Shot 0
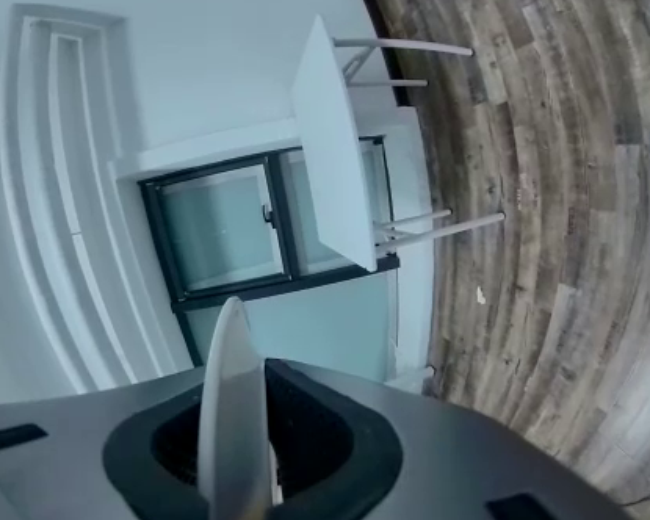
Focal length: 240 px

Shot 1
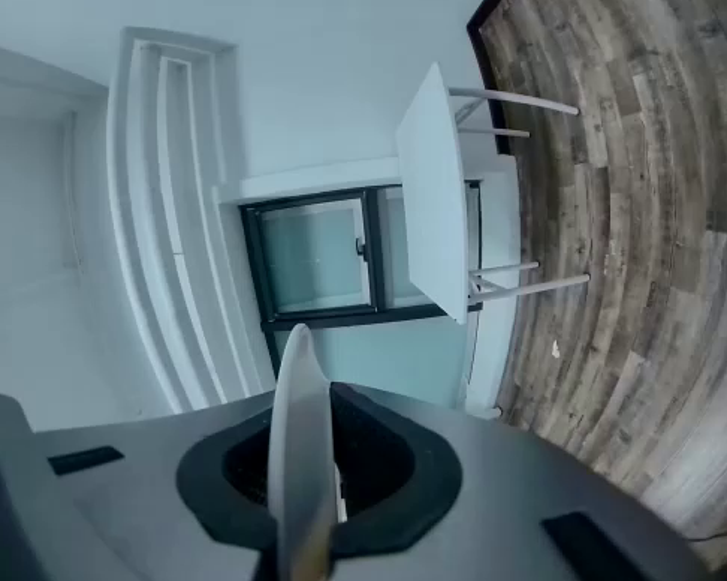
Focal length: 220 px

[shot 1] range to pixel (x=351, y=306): 1.663 m
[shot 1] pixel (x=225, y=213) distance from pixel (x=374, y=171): 0.892 m
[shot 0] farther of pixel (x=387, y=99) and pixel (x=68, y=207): pixel (x=387, y=99)
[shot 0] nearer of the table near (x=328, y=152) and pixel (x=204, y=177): the table near (x=328, y=152)
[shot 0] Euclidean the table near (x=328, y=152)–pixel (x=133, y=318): 1.428 m
